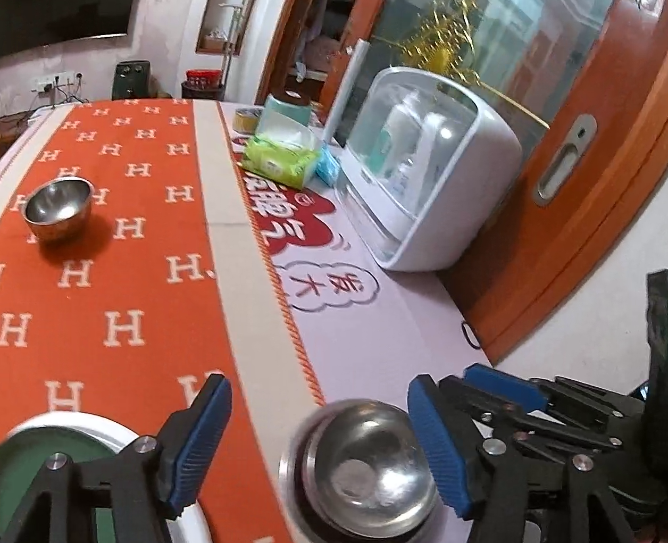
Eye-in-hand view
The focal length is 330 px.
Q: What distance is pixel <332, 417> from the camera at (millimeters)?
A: 252
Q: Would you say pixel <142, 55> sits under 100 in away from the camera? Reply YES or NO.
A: YES
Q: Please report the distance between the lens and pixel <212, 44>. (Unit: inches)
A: 60.7
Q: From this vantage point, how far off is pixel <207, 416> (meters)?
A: 0.091
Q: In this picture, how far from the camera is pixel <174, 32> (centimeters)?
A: 141.9
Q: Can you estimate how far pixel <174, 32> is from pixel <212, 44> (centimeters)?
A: 26.9
